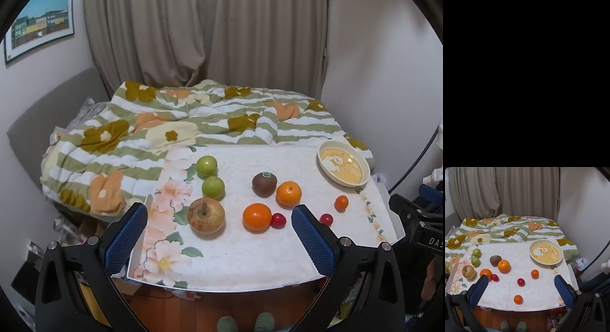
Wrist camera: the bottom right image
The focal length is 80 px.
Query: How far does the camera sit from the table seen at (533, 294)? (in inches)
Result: The distance from the camera to the table seen at (533, 294) is 11.1 inches.
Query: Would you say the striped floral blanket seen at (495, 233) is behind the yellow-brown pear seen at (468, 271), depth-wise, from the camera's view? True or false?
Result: True
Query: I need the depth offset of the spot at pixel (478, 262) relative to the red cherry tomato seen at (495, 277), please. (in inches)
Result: The camera's distance to the spot at pixel (478, 262) is greater than its distance to the red cherry tomato seen at (495, 277) by 2.0 inches.
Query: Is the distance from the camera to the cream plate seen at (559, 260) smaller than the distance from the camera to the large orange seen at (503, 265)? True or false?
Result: False
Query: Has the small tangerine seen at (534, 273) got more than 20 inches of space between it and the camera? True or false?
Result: False
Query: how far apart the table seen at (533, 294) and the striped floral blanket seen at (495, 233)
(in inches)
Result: Between the table seen at (533, 294) and the striped floral blanket seen at (495, 233), the distance is 33.9 inches.
